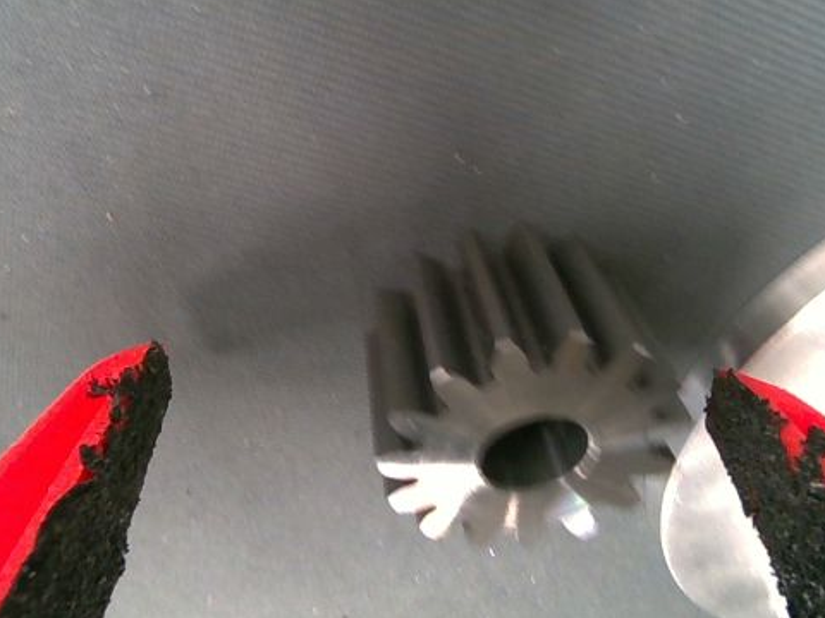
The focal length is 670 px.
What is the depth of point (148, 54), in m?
0.077
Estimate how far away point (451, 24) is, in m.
0.079
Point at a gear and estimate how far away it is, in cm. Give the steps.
Location: (523, 393)
Edges: (370, 394), (677, 375)
Apparent size = sqrt((677 - 370)^2 + (394 - 375)^2) = 308 px
True size ≈ 3.8 cm
Depth = focal length * true size / apparent size = 670 * 3.8 / 308 = 8.3 cm
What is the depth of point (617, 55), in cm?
8.3
